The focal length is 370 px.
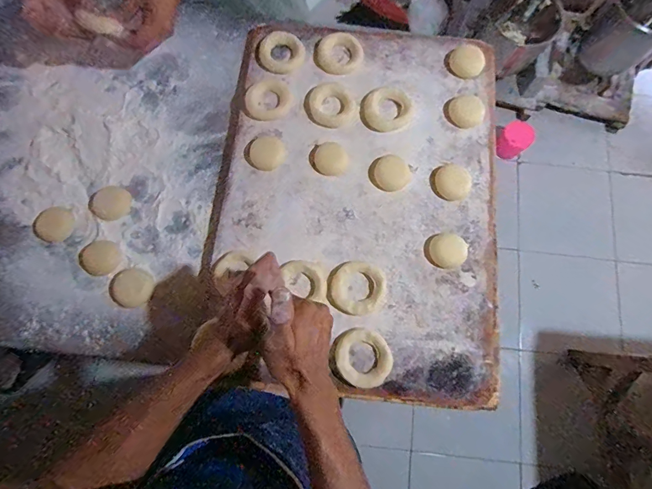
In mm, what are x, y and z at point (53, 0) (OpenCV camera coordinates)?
(-380, -340, 517)

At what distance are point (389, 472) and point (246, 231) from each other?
3.979 ft

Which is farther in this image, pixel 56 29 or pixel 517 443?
pixel 517 443

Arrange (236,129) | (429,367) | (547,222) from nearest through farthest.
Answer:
(429,367)
(236,129)
(547,222)

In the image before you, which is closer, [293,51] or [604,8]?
[293,51]

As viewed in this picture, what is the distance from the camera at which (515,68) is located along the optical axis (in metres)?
1.50

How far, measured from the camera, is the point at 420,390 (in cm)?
51.1

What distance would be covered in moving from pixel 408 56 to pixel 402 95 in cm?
8.4

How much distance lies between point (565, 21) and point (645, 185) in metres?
0.75

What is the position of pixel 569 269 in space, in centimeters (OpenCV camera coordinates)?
(91.8, 9.5, 139.5)

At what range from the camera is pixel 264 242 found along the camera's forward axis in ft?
1.81

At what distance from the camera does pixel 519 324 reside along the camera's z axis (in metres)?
1.41

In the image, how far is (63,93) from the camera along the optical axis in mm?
644

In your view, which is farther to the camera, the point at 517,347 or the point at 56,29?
the point at 517,347

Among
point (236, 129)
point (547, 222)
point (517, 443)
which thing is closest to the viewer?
point (236, 129)

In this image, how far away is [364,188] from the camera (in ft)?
1.90

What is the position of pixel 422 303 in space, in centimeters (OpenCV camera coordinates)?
(14.1, 8.6, 53.6)

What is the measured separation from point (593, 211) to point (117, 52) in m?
1.72

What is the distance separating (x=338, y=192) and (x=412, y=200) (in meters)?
0.11

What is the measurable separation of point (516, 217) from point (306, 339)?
1442 millimetres

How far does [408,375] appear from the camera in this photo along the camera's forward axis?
1.680ft

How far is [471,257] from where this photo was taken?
0.55m

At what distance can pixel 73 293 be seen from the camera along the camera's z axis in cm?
56.6
